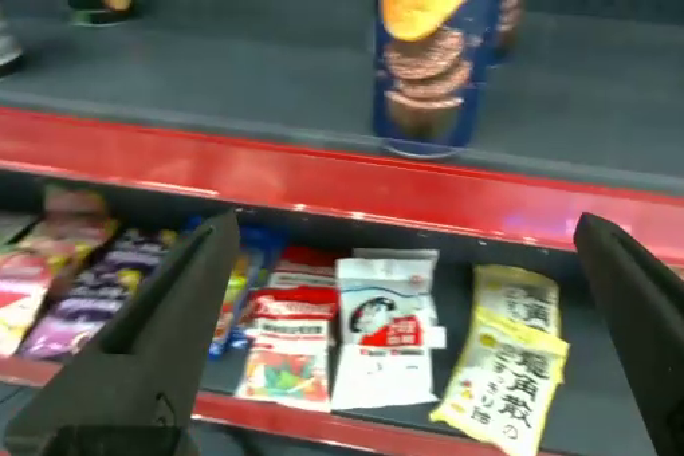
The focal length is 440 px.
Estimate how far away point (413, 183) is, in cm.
26.3
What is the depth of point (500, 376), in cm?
59.0
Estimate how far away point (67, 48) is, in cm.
36.6
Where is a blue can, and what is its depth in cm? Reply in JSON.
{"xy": [431, 67], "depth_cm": 22.2}
